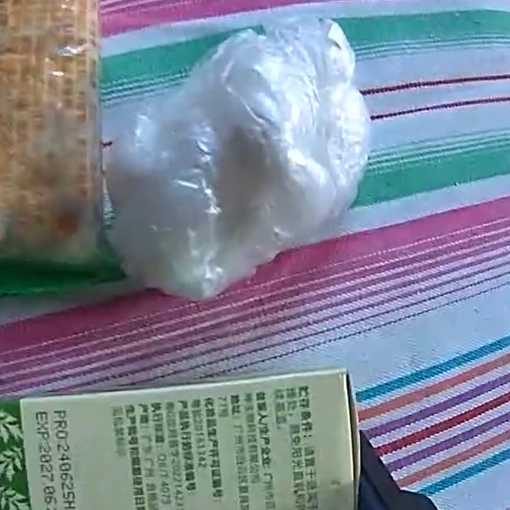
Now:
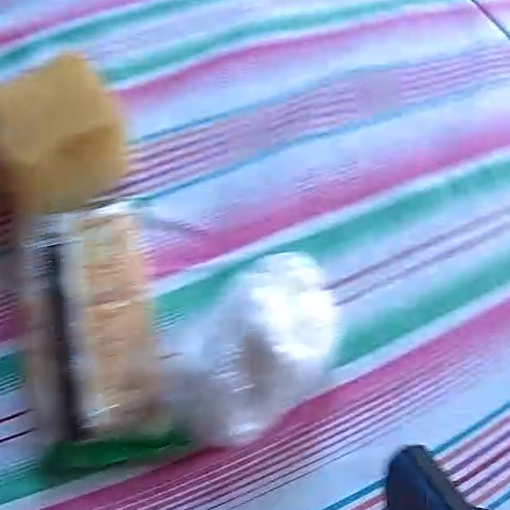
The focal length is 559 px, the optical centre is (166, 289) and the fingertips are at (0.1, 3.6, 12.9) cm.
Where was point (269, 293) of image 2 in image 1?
[283, 69]
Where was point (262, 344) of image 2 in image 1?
[258, 149]
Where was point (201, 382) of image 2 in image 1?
[151, 190]
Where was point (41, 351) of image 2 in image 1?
out of view
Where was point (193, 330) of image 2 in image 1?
[152, 110]
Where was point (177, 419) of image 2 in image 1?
[106, 241]
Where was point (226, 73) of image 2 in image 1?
out of view
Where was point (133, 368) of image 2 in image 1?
[47, 153]
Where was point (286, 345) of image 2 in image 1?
[295, 155]
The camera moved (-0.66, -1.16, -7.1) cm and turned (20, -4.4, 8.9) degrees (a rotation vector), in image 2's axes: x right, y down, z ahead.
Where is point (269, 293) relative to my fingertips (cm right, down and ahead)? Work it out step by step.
In image 1: (283, 69)
Lens distortion: too large to triangulate
Depth by eye ≈ 18.6 cm
Right of the camera = (x − centre x) × depth / focal length = (269 − 166) × 18.6 / 559 = 3.4 cm
Down from the camera = (y − centre y) × depth / focal length = (293 − 289) × 18.6 / 559 = 0.1 cm
Offset = (right, down, depth) − fingertips = (3.4, 0.1, 18.6) − (0.1, 3.6, 12.9) = (3.3, -3.5, 5.7) cm
Between the fingers? no
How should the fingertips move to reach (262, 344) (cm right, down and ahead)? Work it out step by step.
In image 1: (258, 149)
Lens distortion: small
Corrected for the turn = (258, 149) rotated by (-20, 4.4, -8.9) degrees = (292, 330)
Disparity in x = 292 − 262 = 30 px
Pixels from centre = 292 − 166 = 126 px
Depth = (focal length × move right − pixels from centre × move ahead) / disparity = (559 × (-0.66) − 126 × (-7.1)) / 30 = (-368.94 − (-894.6)) / 30 = 525.66 / 30 = 17.5 cm
Right of the camera = (x − centre x) × depth / focal length = (262 − 166) × 17.5 / 559 = 3.0 cm
Down from the camera = (y − centre y) × depth / focal length = (344 − 289) × 17.5 / 559 = 1.7 cm
Offset = (right, down, depth) − fingertips = (3.0, 1.7, 17.5) − (0.1, 3.6, 12.9) = (2.9, -1.9, 4.6) cm
Between the fingers? no
